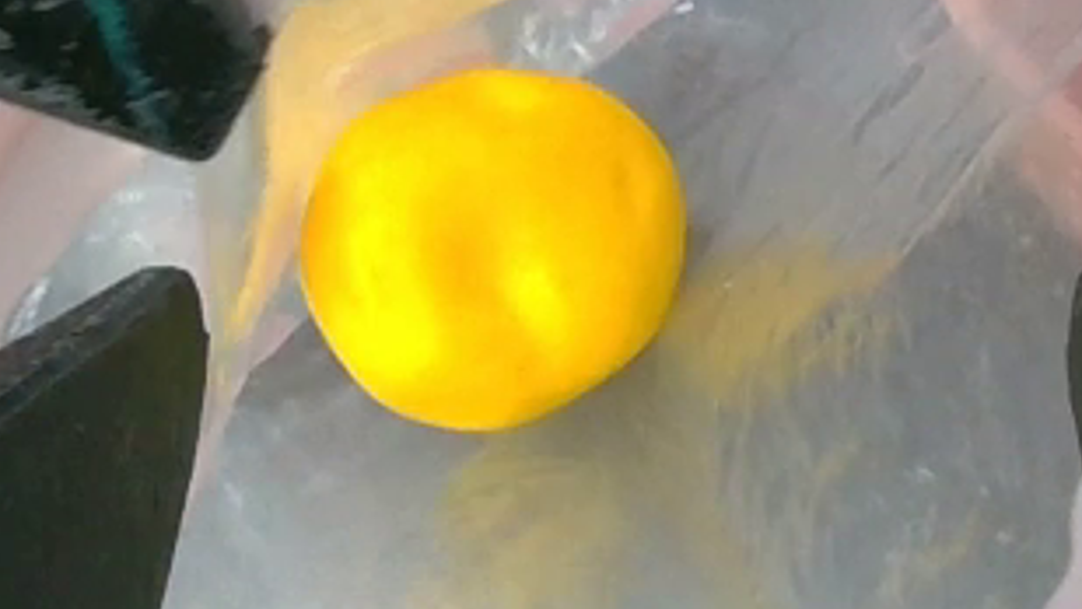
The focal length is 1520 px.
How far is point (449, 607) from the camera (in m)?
0.34
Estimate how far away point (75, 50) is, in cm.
13.2
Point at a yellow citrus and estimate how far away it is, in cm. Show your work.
Position in the image: (498, 215)
Endpoints: (493, 71), (493, 428)
Size in the image = 428 - 71 = 357 px
Actual size ≈ 7.0 cm
Distance from the camera = focal length * actual size / size in the image = 1520 * 7.0 / 357 = 29.8 cm
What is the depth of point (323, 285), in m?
0.29
